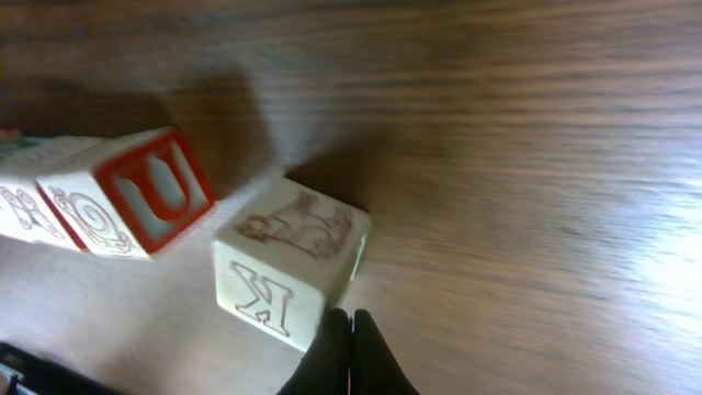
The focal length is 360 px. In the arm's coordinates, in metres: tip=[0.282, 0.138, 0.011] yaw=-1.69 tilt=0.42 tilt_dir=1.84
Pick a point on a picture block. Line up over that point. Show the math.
Picture block: pixel (289, 246)
Going straight down, the gripper lands at: (374, 272)
Gap right in the picture ≈ -0.016 m
Gap up in the picture ≈ 0.022 m
Picture right, in the arm's axes = (cos(yaw), sin(yaw)) = (cos(-1.69), sin(-1.69)) = (-0.119, -0.993)
Picture up, in the arm's axes = (-sin(yaw), cos(yaw)) = (0.993, -0.119)
Move = gap right * picture right + gap up * picture up = -0.016 * (-0.119, -0.993) + 0.022 * (0.993, -0.119) = (0.024, 0.013) m
New position = tip + move = (0.282, 0.138) + (0.024, 0.013) = (0.306, 0.151) m
Length of the move = sqrt(0.024^2 + 0.013^2) = 0.027 m
Lined up to begin with (within 0.02 m)? 0.027 >= 0.02, so no
